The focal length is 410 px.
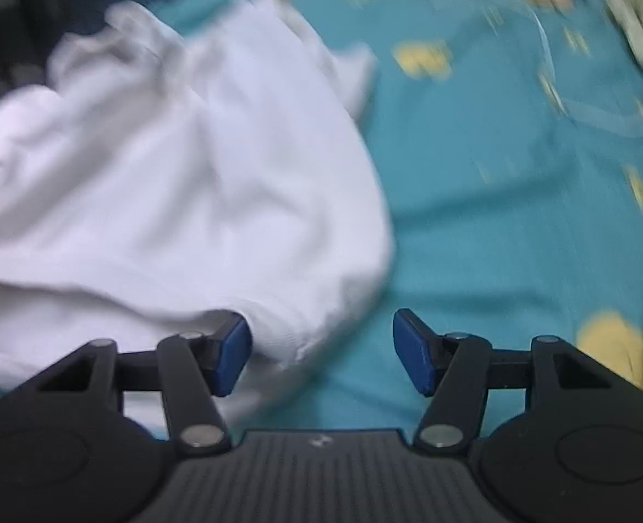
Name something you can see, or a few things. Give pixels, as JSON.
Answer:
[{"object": "shirt", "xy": [185, 187]}]

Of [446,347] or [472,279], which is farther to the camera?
[472,279]

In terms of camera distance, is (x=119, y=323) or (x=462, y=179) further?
(x=462, y=179)

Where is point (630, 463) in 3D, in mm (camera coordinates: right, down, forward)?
(46, 32, 44)

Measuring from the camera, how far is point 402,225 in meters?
0.260

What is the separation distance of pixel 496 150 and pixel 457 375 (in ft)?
0.991

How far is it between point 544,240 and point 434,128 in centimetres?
13.7

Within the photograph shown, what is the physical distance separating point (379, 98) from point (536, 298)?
0.771 ft

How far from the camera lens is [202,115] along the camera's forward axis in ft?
0.801

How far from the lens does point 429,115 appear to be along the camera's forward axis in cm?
34.8

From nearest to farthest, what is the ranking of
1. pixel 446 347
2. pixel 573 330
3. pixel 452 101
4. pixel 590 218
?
pixel 446 347
pixel 573 330
pixel 590 218
pixel 452 101

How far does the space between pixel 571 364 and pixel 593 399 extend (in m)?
0.019

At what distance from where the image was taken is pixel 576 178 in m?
0.317

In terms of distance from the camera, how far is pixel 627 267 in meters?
0.261

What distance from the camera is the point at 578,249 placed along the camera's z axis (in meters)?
0.273

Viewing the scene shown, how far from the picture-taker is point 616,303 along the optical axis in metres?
0.246

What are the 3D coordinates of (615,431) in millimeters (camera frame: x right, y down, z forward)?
(49, 30, 51)

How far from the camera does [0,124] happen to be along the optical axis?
26.9 cm
